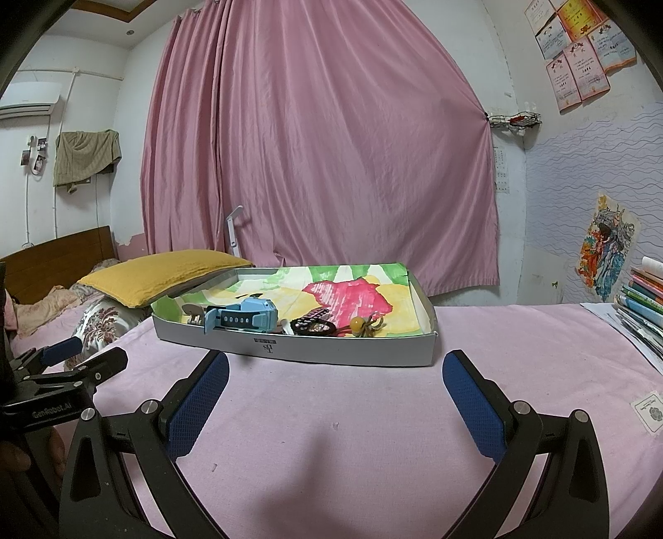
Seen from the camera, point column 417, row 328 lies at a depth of 0.29 meters.
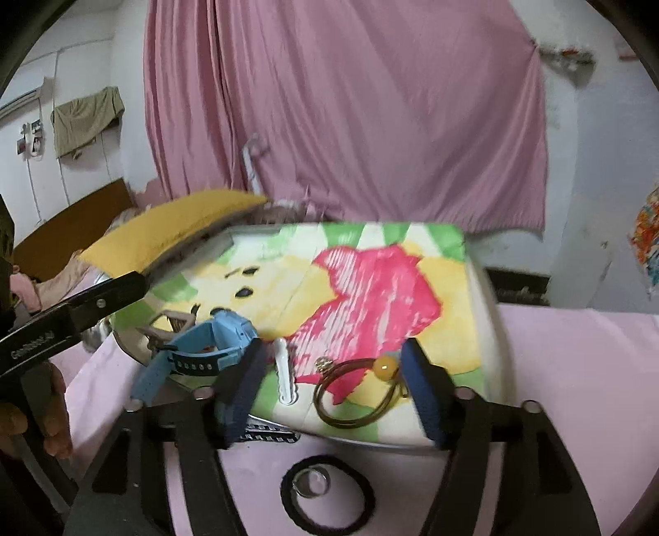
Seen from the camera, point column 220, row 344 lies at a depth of 0.19 meters.
